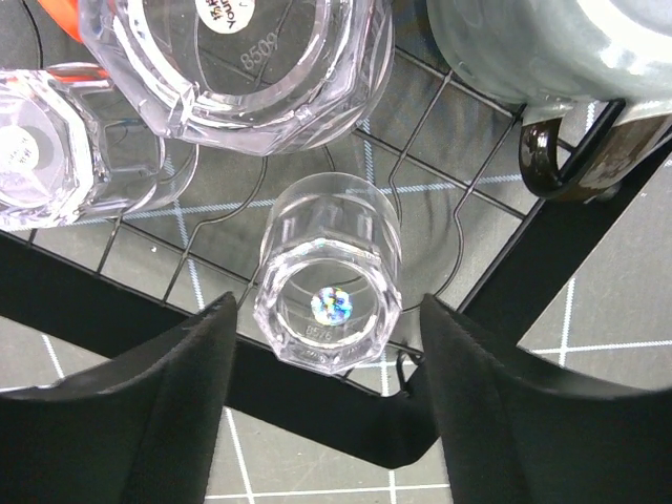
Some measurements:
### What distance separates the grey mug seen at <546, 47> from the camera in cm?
10 cm, roughly.

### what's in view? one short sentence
Clear glasses, a mug and part of something orange, on a wire rack over a grey surface with white grid lines, plus two dark gripper fingers.

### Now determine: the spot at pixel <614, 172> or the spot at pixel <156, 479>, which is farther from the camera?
The spot at pixel <614, 172> is farther.

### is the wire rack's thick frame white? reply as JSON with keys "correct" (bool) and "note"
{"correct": false, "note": "The thick frame is black, not white."}

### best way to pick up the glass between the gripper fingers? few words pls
Gently, by its sides

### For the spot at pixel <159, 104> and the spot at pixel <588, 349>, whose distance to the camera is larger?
The more distant is the spot at pixel <588, 349>.

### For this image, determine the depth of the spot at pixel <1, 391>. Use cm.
Approximately 27 cm.

